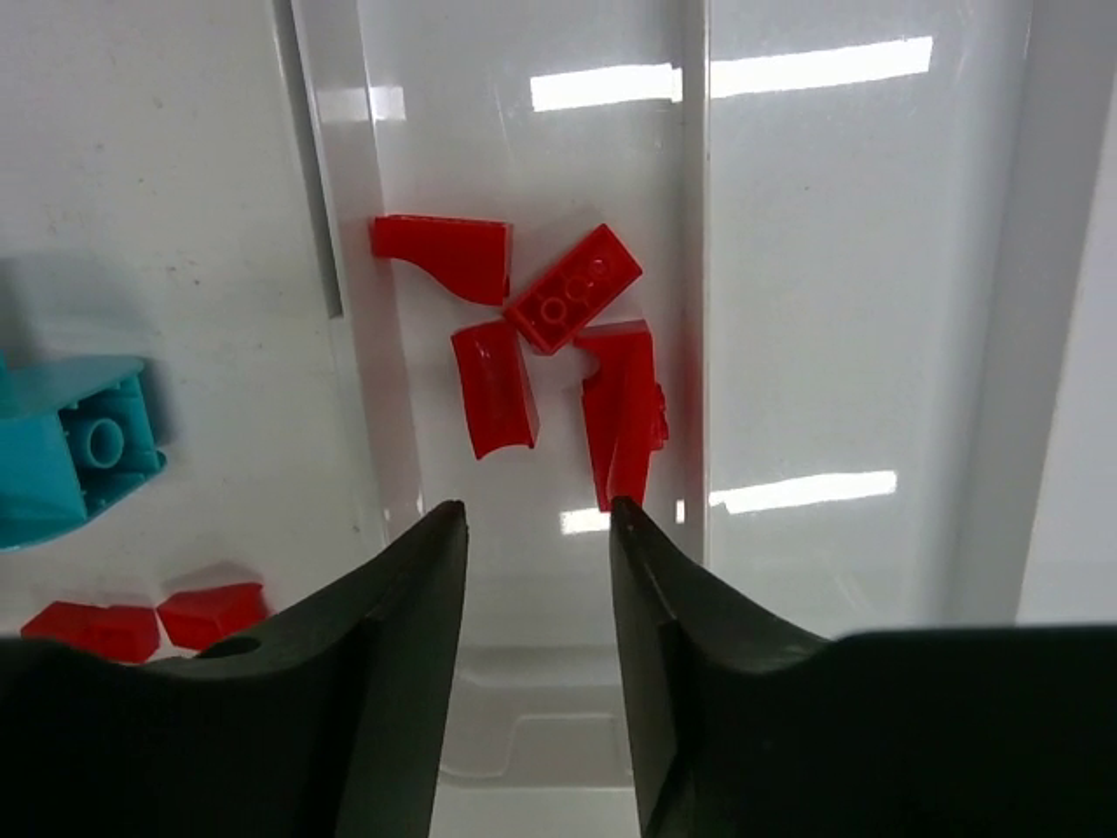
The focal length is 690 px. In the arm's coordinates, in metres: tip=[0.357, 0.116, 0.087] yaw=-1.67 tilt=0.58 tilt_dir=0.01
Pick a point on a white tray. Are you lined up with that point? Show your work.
White tray: pixel (847, 192)
Where the gripper would land: (555, 441)
Error right in the picture ≈ 0.074 m
Error up in the picture ≈ 0.067 m
Picture right, in the arm's axes = (cos(yaw), sin(yaw)) = (cos(-1.67), sin(-1.67)) = (-0.099, -0.995)
Picture up, in the arm's axes = (-sin(yaw), cos(yaw)) = (0.995, -0.099)
Move = error right * picture right + error up * picture up = 0.074 * (-0.099, -0.995) + 0.067 * (0.995, -0.099) = (0.059, -0.080) m
Target = tip + move = (0.357, 0.116) + (0.059, -0.080) = (0.416, 0.036) m
Length of the move = sqrt(0.059^2 + (-0.080)^2) = 0.099 m
Lined up (within 0.02 m)? 0.099 >= 0.02, so no
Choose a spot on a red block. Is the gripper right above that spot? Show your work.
Red block: pixel (599, 269)
Where the gripper would land: (555, 441)
Error right in the picture ≈ 0.012 m
Error up in the picture ≈ 0.048 m
Picture right, in the arm's axes = (cos(yaw), sin(yaw)) = (cos(-1.67), sin(-1.67)) = (-0.099, -0.995)
Picture up, in the arm's axes = (-sin(yaw), cos(yaw)) = (0.995, -0.099)
Move = error right * picture right + error up * picture up = 0.012 * (-0.099, -0.995) + 0.048 * (0.995, -0.099) = (0.047, -0.017) m
Target = tip + move = (0.357, 0.116) + (0.047, -0.017) = (0.404, 0.099) m
Length of the move = sqrt(0.047^2 + (-0.017)^2) = 0.050 m
Lined up (within 0.02 m)? 0.050 >= 0.02, so no
